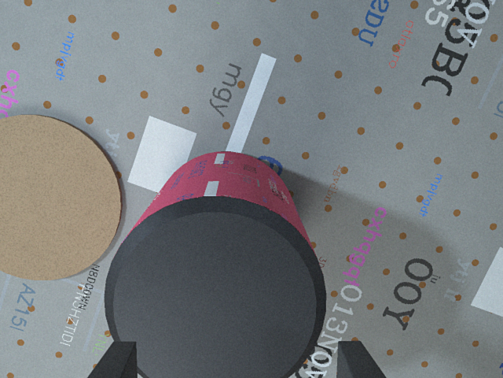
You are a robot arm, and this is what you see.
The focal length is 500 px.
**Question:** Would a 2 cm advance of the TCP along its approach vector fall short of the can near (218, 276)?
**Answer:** Yep.

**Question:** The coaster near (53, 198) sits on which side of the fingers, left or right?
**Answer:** Left.

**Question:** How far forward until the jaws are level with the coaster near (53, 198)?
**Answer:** 14.9 cm.

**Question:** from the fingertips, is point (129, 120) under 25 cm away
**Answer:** Yep.

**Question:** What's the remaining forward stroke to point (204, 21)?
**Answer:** 15.0 cm.

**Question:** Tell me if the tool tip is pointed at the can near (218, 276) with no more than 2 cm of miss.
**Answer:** Yep.

